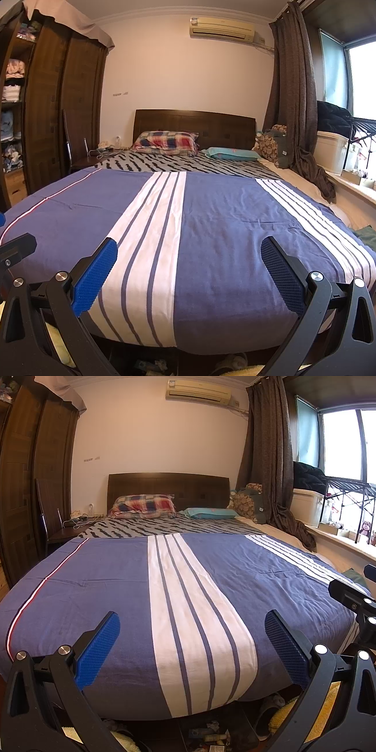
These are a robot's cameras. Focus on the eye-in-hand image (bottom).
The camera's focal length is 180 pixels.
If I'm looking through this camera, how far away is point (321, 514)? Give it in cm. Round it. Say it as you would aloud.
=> One hundred twenty centimetres.
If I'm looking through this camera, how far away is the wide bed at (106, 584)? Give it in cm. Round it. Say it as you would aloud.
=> Fifty-one centimetres.
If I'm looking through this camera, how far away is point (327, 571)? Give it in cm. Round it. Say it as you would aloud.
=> Sixty-six centimetres.
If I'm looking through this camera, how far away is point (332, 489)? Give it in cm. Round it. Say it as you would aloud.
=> One hundred thirteen centimetres.
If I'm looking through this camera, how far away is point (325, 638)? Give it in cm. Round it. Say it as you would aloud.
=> Thirty-four centimetres.
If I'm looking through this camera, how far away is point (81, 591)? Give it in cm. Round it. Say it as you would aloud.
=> Forty-six centimetres.
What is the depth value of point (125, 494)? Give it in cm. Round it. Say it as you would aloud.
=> One hundred eighty-five centimetres.
